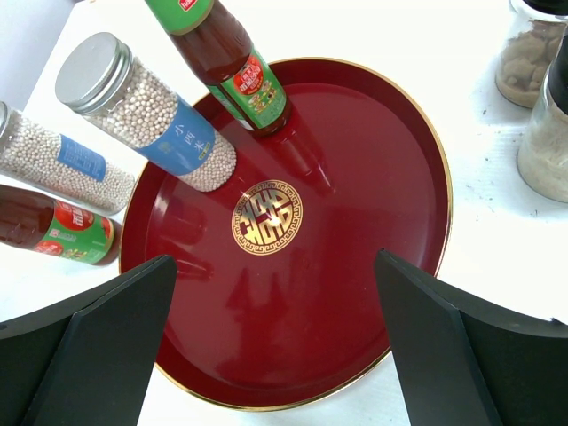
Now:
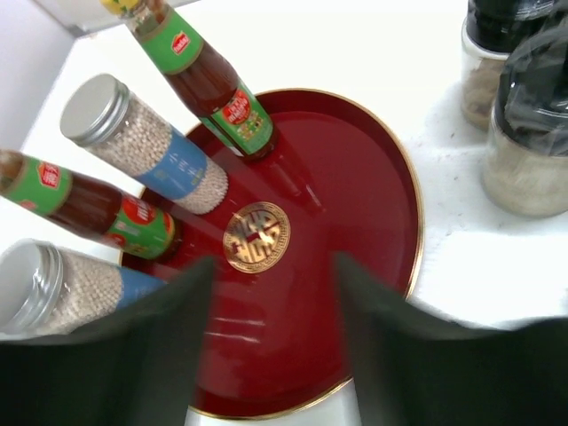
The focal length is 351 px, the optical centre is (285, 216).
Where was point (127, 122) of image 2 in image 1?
[129, 88]
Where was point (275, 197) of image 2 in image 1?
[286, 175]
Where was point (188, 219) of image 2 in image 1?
[192, 198]
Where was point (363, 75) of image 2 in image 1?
[386, 45]
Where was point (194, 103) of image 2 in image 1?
[203, 69]
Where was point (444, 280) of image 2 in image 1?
[470, 269]
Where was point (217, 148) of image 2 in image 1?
[226, 121]
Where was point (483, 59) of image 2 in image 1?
[534, 22]
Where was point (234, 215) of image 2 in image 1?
[243, 193]
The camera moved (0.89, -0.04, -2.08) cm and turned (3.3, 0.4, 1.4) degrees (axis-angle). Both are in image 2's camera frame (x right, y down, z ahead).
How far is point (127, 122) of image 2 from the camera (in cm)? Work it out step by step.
Match in image 1: (129, 88)
Lens distortion: small
Corrected for the turn = (129, 88) rotated by (-3.3, -0.4, -1.4) degrees = (126, 114)
Parallax in y = 114 - 122 = -8 px, too small to triangulate
Depth by eye ≈ 25.7 cm
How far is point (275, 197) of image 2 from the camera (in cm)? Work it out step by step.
Match in image 1: (286, 175)
Lens distortion: small
Corrected for the turn = (286, 175) rotated by (-3.3, -0.4, -1.4) degrees = (283, 195)
Parallax in x = 283 - 275 = 8 px, too small to triangulate
Depth by eye ≈ 33.7 cm
